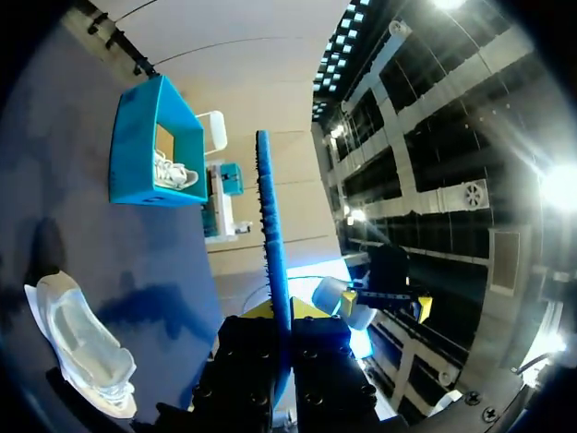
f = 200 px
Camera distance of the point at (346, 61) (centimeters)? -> It's 401.3 cm away.
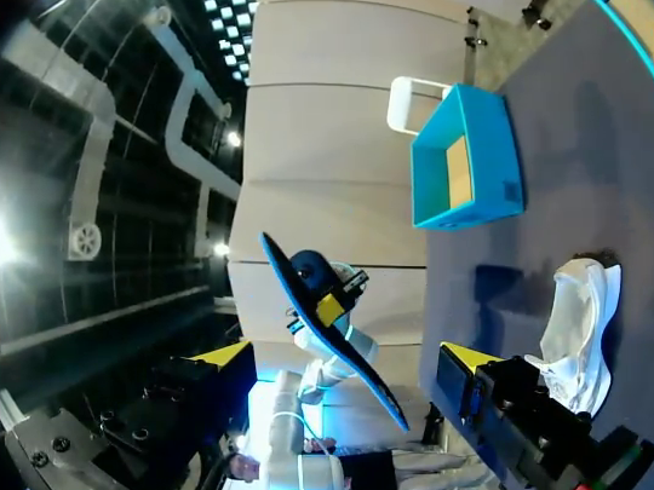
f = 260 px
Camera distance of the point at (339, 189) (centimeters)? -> It's 196.9 cm away.
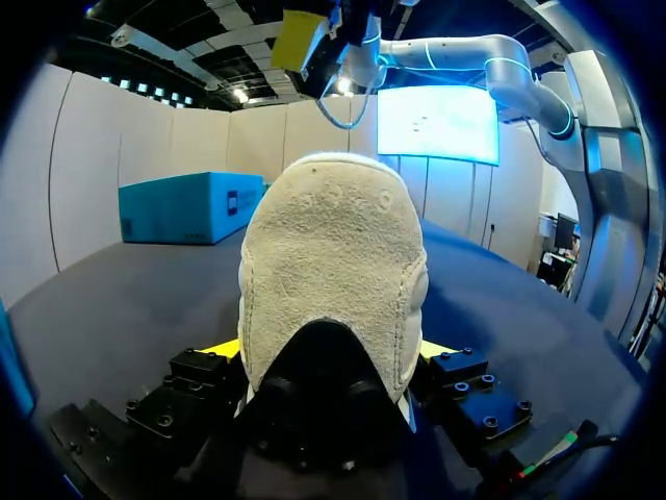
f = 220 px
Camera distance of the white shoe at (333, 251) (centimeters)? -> It's 7.2 cm away.
